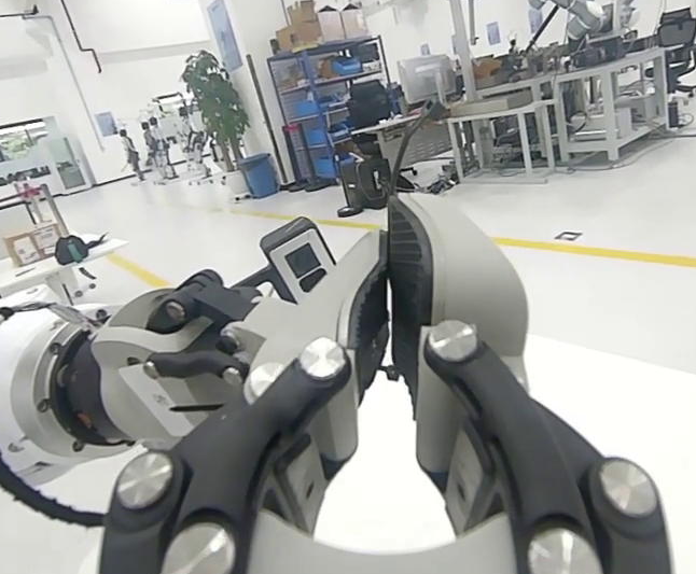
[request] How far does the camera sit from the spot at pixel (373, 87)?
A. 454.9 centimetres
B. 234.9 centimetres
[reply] A.
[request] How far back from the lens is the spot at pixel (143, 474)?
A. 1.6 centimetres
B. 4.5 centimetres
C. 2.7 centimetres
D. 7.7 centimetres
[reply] D.
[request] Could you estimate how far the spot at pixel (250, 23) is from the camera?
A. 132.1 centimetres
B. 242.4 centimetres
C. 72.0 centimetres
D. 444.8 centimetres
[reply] D.
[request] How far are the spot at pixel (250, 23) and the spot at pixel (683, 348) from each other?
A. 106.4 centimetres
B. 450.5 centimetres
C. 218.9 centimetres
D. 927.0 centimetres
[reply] B.
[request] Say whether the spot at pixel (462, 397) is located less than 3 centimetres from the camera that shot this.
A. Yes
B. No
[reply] B.
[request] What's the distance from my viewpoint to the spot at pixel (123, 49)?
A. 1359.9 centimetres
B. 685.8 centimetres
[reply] B.
